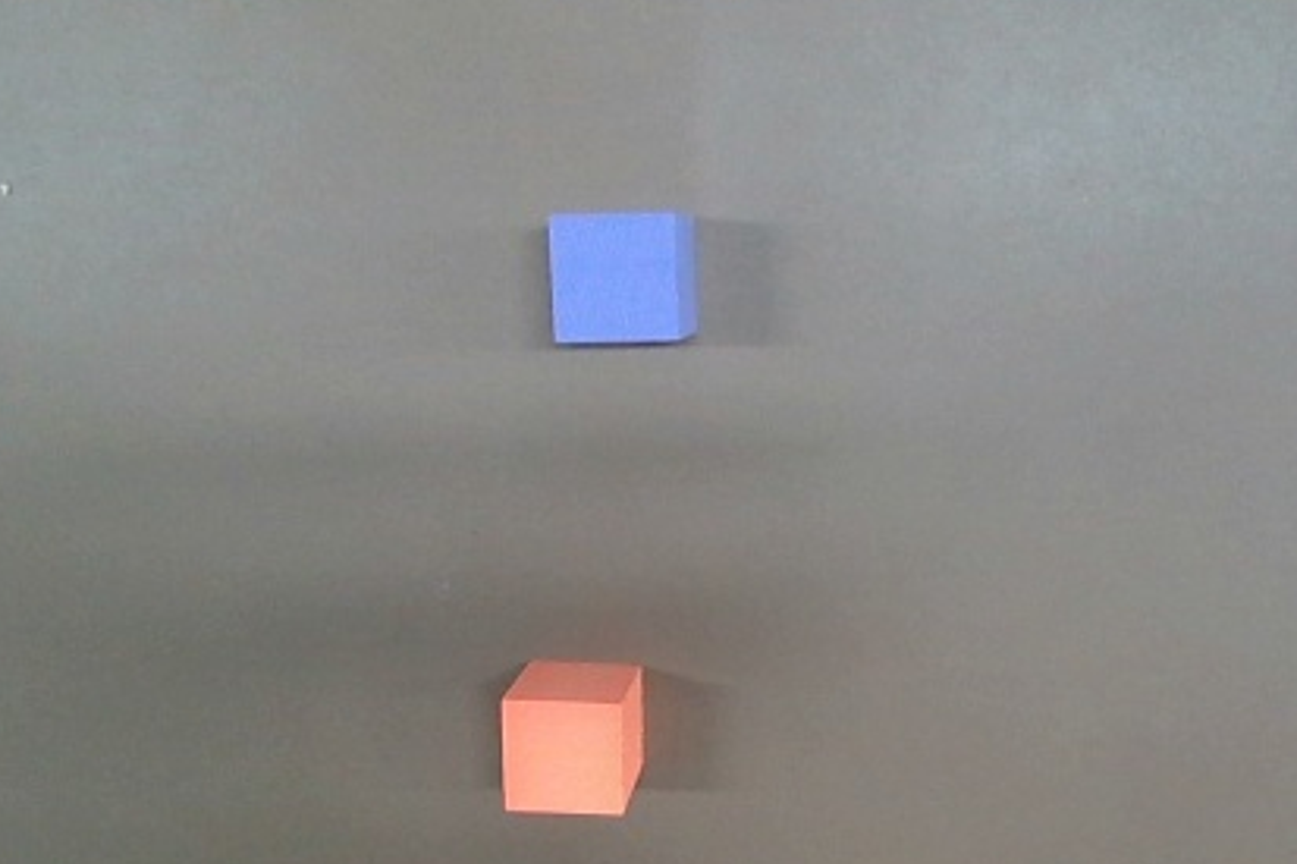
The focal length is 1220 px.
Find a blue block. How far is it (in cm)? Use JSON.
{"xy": [626, 268], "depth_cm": 56.8}
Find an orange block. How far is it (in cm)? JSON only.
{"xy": [569, 714], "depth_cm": 61.4}
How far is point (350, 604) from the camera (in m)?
0.67
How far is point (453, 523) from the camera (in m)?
0.66
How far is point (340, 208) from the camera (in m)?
0.63
